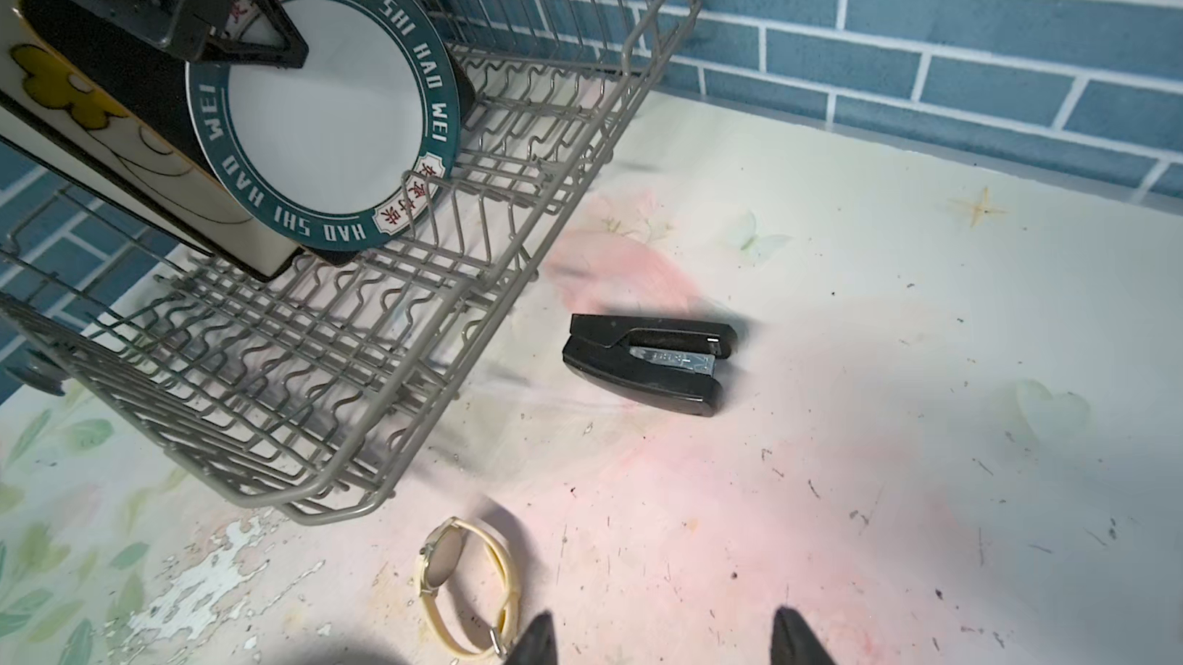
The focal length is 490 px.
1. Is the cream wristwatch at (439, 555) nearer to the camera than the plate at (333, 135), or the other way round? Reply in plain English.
The nearer to the camera, of the plate at (333, 135) and the cream wristwatch at (439, 555), is the cream wristwatch.
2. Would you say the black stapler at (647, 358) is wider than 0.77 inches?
yes
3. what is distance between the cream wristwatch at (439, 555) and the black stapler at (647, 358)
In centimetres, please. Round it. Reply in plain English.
The Euclidean distance from the cream wristwatch at (439, 555) to the black stapler at (647, 358) measures 15 centimetres.
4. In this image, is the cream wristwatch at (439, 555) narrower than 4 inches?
yes
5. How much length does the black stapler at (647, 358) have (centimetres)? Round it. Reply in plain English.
Tip to tip, the black stapler at (647, 358) measures about 9 centimetres.
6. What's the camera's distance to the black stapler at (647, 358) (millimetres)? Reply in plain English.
The black stapler at (647, 358) lies at roughly 293 millimetres from the camera.
